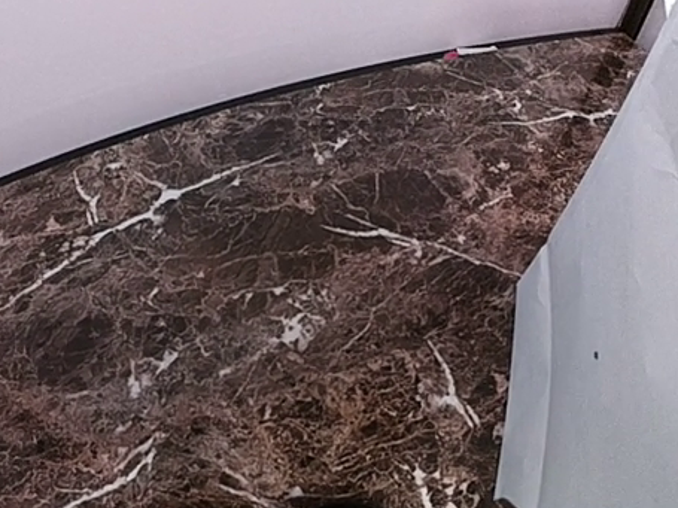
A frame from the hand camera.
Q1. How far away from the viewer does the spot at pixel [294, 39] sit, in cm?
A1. ~49.5 cm

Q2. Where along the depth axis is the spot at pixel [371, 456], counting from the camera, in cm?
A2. ~30.8 cm

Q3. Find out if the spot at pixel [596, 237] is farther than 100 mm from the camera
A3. yes

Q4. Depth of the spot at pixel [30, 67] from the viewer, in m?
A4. ~0.367 m

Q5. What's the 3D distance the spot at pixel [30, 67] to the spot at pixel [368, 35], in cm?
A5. ~35.5 cm

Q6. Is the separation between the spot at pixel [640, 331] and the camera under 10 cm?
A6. no

